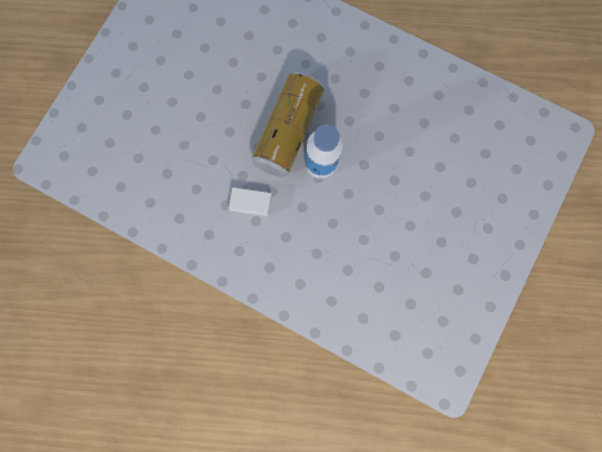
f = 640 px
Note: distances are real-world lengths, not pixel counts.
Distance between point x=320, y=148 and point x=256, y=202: 13 cm
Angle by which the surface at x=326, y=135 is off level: 0°
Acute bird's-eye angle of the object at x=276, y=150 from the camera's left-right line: 68°
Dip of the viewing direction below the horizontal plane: 80°
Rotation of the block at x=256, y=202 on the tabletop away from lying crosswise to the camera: 8°
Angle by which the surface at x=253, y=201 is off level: 0°
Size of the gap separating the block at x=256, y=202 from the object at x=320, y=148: 6 cm
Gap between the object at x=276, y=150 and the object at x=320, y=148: 1 cm
